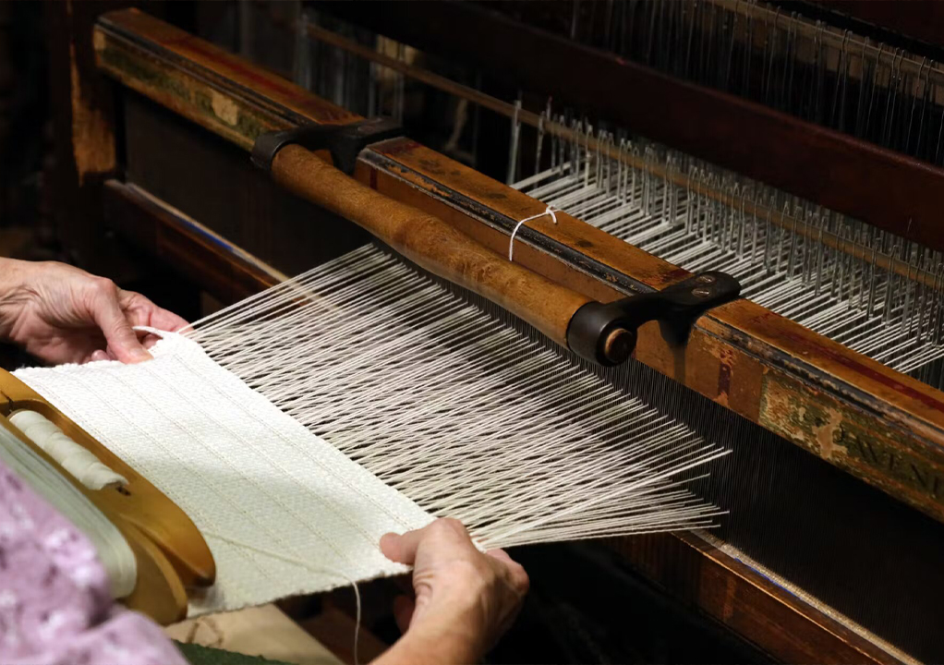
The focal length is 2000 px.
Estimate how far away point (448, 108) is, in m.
1.81
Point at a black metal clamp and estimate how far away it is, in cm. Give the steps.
Location: (634, 311)
Endpoints: (567, 345), (739, 283)
Span in the image = sqrt((739 - 567)^2 + (345 - 283)^2) = 183 px
True span: about 10.9 cm
Distance = focal length * true span / span in the image = 2000 * 10.9 / 183 = 119.1 cm
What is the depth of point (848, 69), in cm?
145.1
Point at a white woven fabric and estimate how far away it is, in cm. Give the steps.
Location: (236, 474)
Endpoints: (27, 368), (397, 573)
Span in the image = sqrt((397 - 27)^2 + (573 - 368)^2) = 423 px
True span: about 26.4 cm
Distance = focal length * true span / span in the image = 2000 * 26.4 / 423 = 124.8 cm
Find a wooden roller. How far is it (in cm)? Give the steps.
Location: (483, 264)
Endpoints: (253, 159), (680, 340)
Span in the image = sqrt((680 - 253)^2 + (340 - 159)^2) = 464 px
True span: about 29.0 cm
Distance = focal length * true span / span in the image = 2000 * 29.0 / 464 = 125.0 cm
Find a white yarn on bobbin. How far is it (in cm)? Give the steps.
Location: (66, 451)
Endpoints: (14, 413), (114, 486)
Span in the image = sqrt((114 - 14)^2 + (486 - 413)^2) = 124 px
True span: about 7.2 cm
Distance = focal length * true span / span in the image = 2000 * 7.2 / 124 = 116.1 cm
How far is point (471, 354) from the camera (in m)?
1.37
